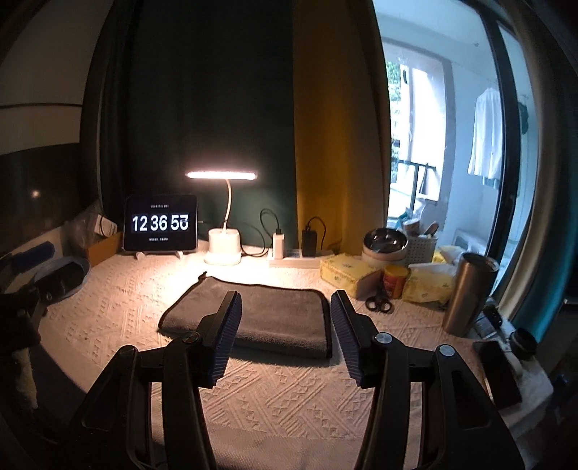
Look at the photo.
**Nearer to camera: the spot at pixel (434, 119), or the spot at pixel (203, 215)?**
the spot at pixel (203, 215)

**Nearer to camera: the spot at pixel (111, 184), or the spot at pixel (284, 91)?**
the spot at pixel (284, 91)

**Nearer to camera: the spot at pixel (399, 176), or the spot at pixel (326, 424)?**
the spot at pixel (326, 424)

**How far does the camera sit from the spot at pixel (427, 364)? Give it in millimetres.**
61 mm

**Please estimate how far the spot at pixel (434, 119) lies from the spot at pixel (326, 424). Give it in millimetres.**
2598 mm

